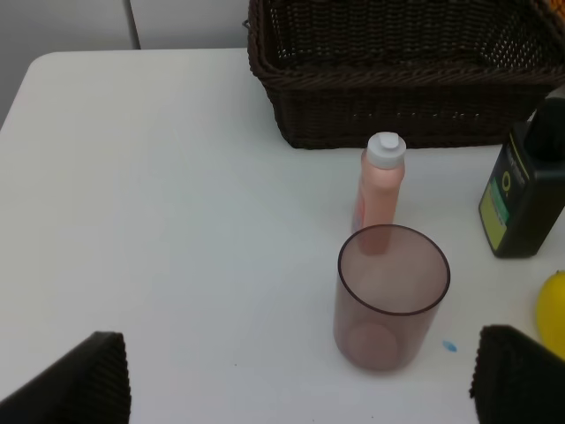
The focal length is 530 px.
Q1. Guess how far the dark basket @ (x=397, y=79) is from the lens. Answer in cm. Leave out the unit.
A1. 47.2

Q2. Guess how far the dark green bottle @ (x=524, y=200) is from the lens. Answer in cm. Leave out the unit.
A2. 40.2

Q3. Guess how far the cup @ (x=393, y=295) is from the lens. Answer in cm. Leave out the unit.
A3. 37.9

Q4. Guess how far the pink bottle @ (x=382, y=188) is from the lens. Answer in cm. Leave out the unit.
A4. 39.9

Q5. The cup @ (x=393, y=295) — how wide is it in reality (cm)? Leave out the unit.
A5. 6.8

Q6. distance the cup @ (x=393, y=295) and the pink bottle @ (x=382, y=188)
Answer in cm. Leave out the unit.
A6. 7.9

